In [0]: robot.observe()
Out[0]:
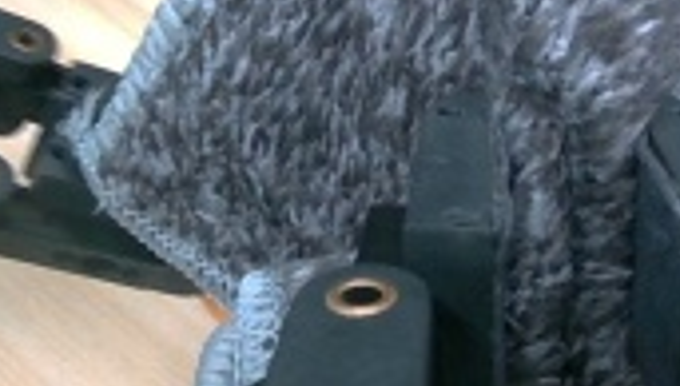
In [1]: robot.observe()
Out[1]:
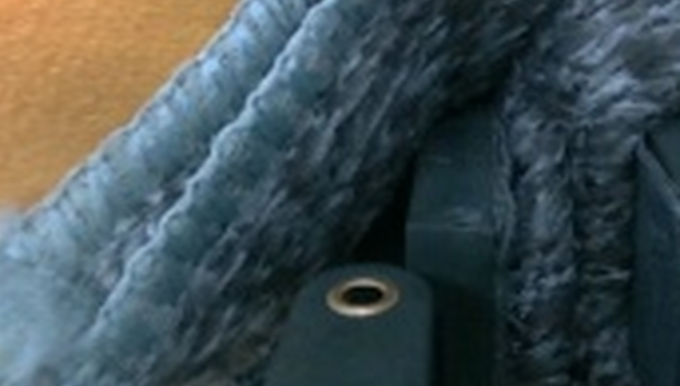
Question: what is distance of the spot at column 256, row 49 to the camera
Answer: 0.078 meters

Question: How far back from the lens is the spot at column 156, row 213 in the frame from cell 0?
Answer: 0.127 meters

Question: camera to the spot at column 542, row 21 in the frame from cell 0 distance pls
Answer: 0.096 meters

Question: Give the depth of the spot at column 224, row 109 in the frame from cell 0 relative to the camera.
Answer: 0.114 meters

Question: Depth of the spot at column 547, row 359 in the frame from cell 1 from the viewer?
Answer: 0.092 meters

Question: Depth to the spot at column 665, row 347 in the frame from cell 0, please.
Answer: 0.080 meters

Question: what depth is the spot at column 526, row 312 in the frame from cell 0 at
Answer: 0.094 meters

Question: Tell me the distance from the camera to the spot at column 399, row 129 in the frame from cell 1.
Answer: 0.088 meters

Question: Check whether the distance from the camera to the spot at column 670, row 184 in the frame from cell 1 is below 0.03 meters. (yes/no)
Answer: no

